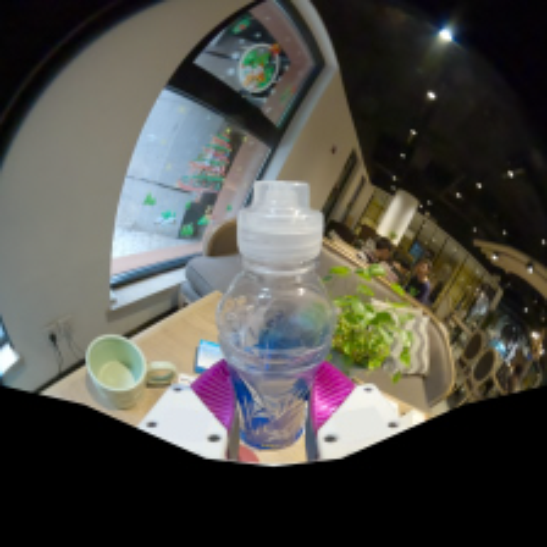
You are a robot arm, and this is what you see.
Seen from the camera, the pale green cup at (115, 367) lies at a depth of 25.6 cm.
Comparing pixel (382, 189) and the light wooden worktop at (167, 335), the smaller distance from the camera belongs to the light wooden worktop at (167, 335).
When the leafy green plant at (372, 326) and pixel (421, 394) are compared by distance to the camera, the closer is the leafy green plant at (372, 326).
In the real scene, pixel (118, 208) and the pale green cup at (115, 367) are separated by 75.6 cm, point to point.
The picture puts pixel (411, 323) at a depth of 116.2 cm.
The distance from the light wooden worktop at (167, 335) to the leafy green plant at (372, 326) is 42.4 cm.
